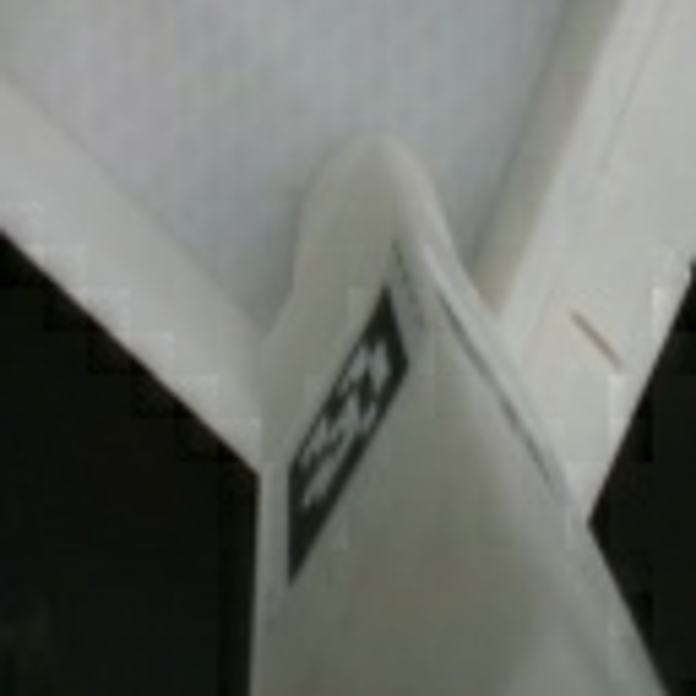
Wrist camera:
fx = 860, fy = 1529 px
The depth at the point at x=171, y=46 is 7.0 inches.
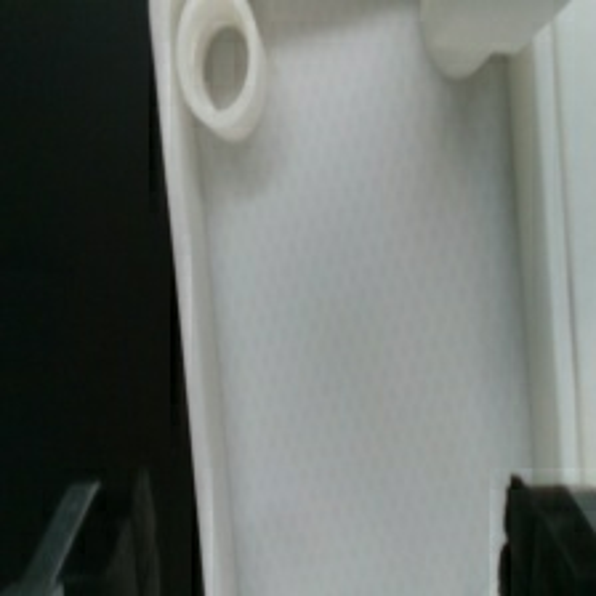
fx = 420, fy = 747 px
The depth at the point at x=461, y=538 is 7.6 inches.
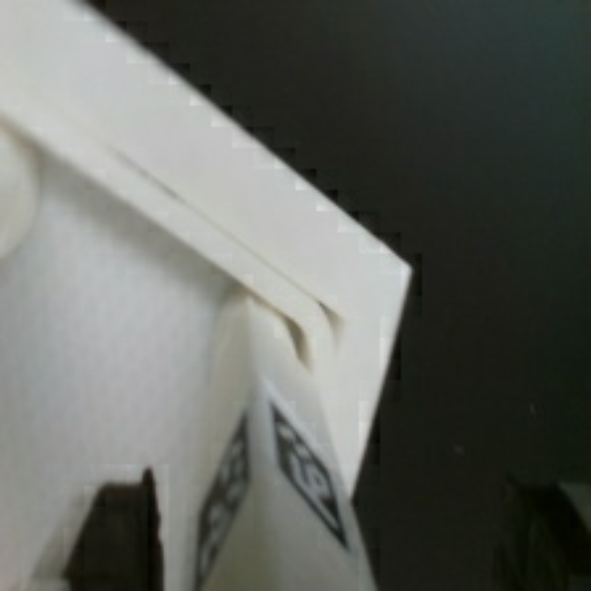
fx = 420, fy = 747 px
The depth at the point at x=167, y=381 is 6.9 inches.
